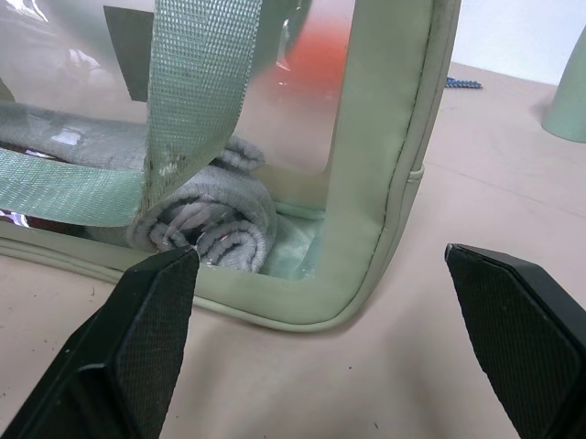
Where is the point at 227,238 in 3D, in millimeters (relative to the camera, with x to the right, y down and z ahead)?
(-27, 9, 162)

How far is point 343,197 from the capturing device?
121 mm

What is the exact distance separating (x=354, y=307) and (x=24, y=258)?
5.93 inches

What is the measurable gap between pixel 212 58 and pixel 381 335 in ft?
0.39

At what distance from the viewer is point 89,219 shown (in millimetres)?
129

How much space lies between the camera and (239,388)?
0.13m

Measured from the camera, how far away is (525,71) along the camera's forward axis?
23.01 inches

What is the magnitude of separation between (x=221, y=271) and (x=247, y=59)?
0.282 feet

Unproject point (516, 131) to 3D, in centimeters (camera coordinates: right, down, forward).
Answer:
(23.3, -8.9, 36.5)

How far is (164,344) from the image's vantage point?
7.3cm

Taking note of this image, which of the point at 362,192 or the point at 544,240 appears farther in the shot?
the point at 544,240

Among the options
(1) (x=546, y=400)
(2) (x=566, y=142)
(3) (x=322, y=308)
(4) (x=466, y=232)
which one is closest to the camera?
(1) (x=546, y=400)

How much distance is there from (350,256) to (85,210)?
9.8cm

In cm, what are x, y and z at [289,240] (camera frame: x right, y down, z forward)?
(0.1, 1.1, 18.1)

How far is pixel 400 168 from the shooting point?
0.362 feet

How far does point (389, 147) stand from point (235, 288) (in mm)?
83

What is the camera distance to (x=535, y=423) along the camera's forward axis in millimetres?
66

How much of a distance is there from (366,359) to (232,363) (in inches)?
2.03

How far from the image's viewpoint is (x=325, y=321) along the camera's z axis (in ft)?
0.49

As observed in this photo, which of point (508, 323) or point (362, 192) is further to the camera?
point (362, 192)

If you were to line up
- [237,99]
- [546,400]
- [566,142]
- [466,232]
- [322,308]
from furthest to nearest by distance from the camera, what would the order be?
[566,142], [466,232], [322,308], [237,99], [546,400]

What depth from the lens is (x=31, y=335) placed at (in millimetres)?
139

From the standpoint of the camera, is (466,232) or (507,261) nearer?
(507,261)
